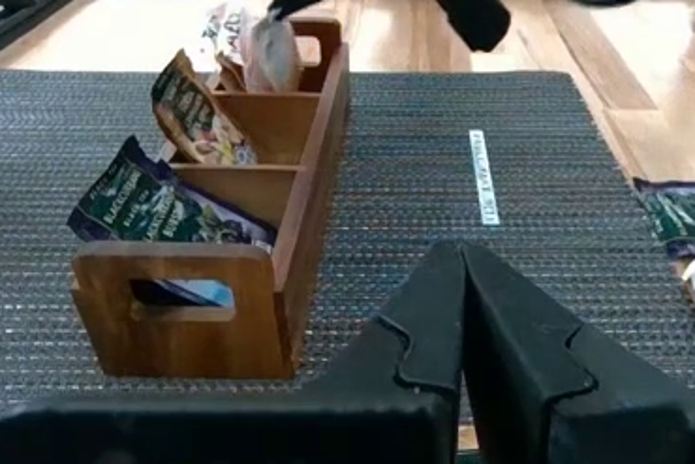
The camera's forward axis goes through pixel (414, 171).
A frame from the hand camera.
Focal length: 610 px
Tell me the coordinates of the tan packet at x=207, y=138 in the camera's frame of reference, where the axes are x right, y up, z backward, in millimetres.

(-107, 17, -314)

